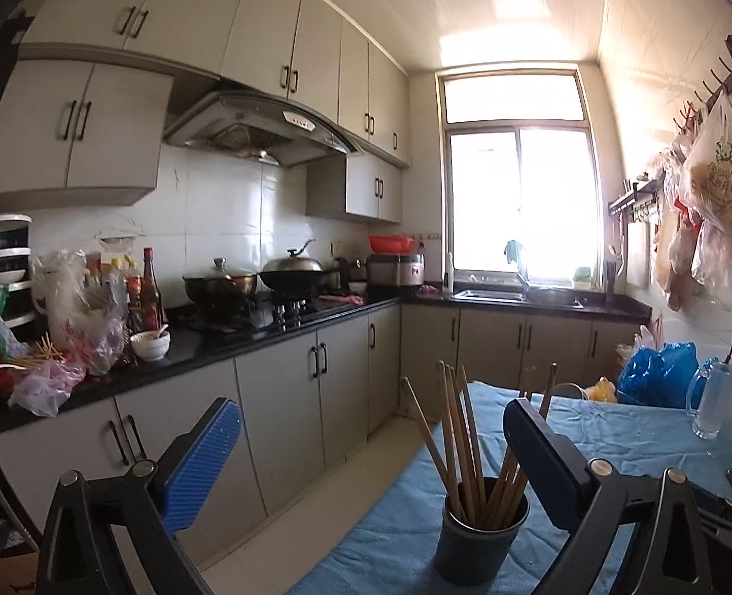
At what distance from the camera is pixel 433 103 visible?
6.830 feet

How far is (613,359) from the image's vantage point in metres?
1.199

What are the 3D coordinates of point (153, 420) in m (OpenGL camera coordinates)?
(-0.541, -0.304, -0.607)

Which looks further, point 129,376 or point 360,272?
point 360,272

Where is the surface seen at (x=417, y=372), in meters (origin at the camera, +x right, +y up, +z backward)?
(0.312, -0.451, -1.828)

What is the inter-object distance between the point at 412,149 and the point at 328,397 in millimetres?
1918

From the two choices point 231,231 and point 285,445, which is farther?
point 231,231

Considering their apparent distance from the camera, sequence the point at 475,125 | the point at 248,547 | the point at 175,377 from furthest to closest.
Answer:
the point at 475,125 → the point at 248,547 → the point at 175,377

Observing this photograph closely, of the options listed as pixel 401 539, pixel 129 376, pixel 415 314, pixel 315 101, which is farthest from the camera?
pixel 415 314

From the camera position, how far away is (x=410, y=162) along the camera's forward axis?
7.266 feet

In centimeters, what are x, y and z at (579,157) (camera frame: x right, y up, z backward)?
(150.4, 101.7, -166.3)

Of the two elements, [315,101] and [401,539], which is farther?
[315,101]

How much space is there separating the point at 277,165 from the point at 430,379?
1.526 meters

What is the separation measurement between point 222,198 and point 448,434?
146.0 centimetres

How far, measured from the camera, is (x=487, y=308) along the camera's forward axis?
61.53 inches

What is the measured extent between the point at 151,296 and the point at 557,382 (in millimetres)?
1824

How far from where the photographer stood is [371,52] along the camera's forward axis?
1627mm

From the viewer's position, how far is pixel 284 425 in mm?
1042

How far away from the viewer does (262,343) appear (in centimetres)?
94.4

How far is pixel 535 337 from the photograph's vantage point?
1.435m

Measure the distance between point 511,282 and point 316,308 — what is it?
4.663 ft

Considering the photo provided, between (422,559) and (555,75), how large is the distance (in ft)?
9.282

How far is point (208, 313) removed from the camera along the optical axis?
1061 millimetres
